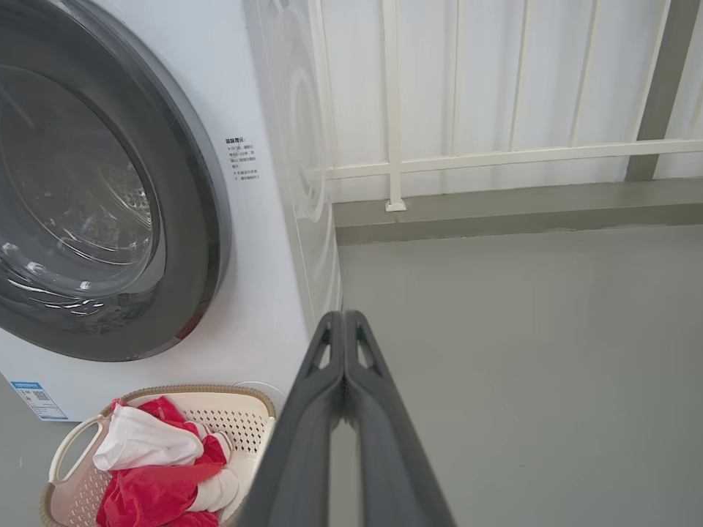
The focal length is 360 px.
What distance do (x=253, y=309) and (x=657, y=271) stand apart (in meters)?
1.11

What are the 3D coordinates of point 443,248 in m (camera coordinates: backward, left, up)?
(-1.270, -0.312, 0.049)

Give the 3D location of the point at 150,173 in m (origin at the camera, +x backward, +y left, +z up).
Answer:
(-0.400, 0.230, 0.103)

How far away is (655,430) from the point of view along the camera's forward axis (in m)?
0.59

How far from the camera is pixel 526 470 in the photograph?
0.55m

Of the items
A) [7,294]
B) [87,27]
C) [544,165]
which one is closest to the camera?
[87,27]

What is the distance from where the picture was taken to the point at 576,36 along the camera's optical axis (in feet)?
4.04

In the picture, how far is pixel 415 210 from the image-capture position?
55.44 inches

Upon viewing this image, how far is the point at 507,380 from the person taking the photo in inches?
28.17

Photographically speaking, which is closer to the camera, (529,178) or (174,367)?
(174,367)

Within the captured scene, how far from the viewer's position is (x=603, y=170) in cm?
147.1

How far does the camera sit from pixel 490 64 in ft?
4.26

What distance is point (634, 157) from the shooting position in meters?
1.43

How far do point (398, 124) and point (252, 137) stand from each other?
3.254 feet

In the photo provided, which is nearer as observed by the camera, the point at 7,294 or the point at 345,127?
the point at 7,294

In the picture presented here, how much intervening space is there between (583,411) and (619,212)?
903 millimetres

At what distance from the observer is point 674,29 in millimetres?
1181

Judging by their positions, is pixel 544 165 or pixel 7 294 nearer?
pixel 7 294

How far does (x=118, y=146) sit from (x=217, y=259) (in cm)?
18.2

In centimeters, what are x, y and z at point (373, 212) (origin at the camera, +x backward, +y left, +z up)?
(-142.1, -8.0, 19.4)

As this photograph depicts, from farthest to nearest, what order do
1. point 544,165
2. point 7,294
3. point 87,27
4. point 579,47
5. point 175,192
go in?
point 544,165, point 579,47, point 7,294, point 175,192, point 87,27

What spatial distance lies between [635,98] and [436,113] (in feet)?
2.26

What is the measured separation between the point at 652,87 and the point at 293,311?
1499 mm
